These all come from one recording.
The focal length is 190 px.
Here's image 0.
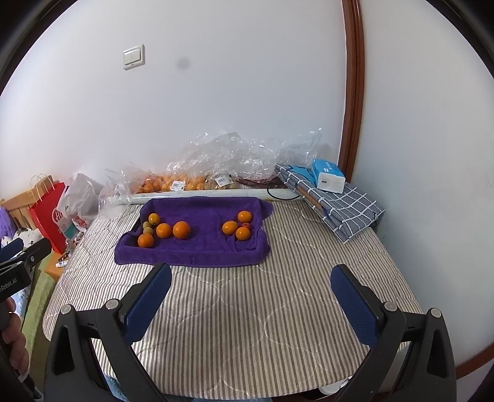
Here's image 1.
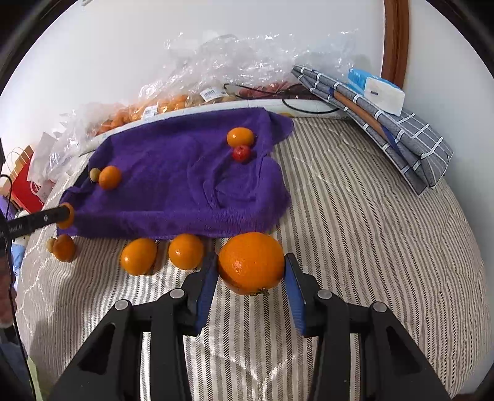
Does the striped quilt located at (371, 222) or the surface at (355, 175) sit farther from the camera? The surface at (355, 175).
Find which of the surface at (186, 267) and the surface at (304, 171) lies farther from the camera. Probably the surface at (304, 171).
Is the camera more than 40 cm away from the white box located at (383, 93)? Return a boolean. False
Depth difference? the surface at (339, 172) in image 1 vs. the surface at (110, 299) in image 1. Something like 7.7 cm.
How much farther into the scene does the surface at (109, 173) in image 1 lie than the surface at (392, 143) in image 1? My estimate is 3.2 cm.
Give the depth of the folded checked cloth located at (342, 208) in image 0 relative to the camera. About 48.5 cm.
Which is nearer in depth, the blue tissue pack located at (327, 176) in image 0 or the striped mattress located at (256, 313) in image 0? The striped mattress, I think.
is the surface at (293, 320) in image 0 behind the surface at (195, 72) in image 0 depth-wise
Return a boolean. False
